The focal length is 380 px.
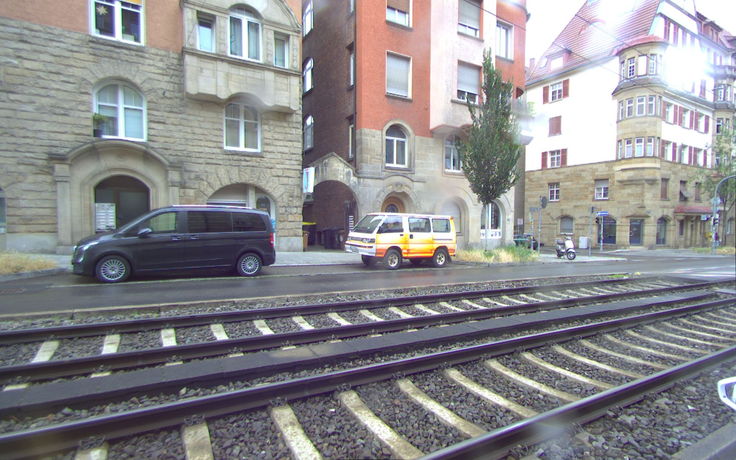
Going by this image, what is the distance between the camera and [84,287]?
8102 millimetres

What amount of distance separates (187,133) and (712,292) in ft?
55.5

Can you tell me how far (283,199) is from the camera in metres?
15.9

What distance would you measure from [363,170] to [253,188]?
17.0 ft

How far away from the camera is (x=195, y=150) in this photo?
46.4ft

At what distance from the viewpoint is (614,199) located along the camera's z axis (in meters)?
33.4

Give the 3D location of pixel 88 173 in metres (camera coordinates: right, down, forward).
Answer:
(-9.37, -1.91, 12.54)

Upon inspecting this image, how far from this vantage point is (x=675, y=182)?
1383 inches

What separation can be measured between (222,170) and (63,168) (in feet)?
15.9

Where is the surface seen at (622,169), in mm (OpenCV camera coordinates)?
(21618, -5241, 32395)

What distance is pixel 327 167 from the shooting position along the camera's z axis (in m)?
17.0

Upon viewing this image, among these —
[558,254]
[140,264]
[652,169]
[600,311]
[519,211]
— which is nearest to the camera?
[600,311]

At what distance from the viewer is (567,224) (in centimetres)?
3756

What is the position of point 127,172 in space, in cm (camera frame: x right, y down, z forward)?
(-848, -202, 1315)

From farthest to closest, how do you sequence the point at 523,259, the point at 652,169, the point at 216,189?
the point at 652,169
the point at 523,259
the point at 216,189

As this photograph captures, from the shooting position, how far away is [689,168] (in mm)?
36454

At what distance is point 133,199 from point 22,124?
3.58 meters

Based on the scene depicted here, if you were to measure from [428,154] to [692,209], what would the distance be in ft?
103

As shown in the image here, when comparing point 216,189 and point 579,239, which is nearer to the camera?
point 216,189

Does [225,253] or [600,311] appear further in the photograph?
[225,253]

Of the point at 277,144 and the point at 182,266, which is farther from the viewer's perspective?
the point at 277,144

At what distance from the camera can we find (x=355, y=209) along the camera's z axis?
59.5 feet

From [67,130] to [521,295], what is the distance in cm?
1450
